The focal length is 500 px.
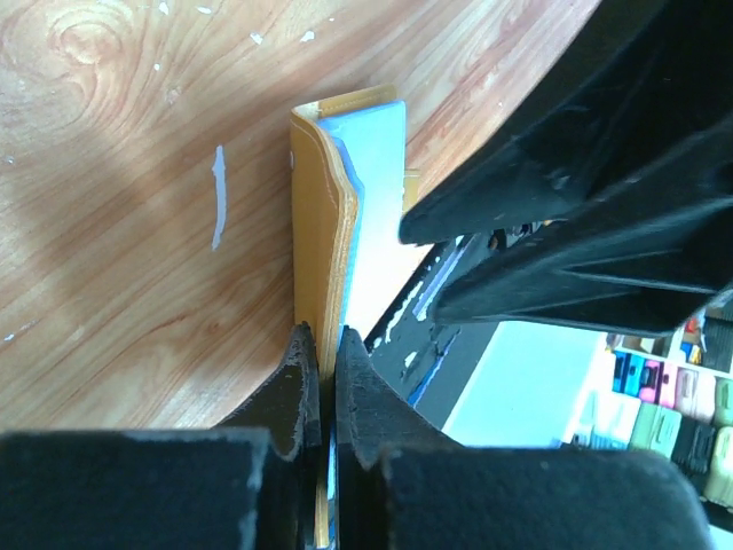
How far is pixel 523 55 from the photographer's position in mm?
356

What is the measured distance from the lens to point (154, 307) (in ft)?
0.485

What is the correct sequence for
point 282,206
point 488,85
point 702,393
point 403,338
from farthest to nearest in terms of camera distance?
point 702,393
point 488,85
point 403,338
point 282,206

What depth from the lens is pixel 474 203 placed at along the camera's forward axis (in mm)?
172

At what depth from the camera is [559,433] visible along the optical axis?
0.698 m

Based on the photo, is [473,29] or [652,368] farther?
[652,368]

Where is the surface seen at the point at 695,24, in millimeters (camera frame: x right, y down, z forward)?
(91, -70, 143)

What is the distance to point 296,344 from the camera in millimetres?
127

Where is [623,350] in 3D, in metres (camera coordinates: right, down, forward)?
(1.961, 0.576, 3.897)

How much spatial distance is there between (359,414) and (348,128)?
0.113 m

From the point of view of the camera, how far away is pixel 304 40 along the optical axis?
0.591 feet

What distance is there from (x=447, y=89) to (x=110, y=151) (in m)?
0.197

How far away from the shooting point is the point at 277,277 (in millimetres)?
191

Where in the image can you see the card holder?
[316, 229]

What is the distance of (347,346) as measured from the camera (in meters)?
0.123

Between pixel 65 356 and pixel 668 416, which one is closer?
pixel 65 356

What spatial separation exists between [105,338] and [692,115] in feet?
0.597
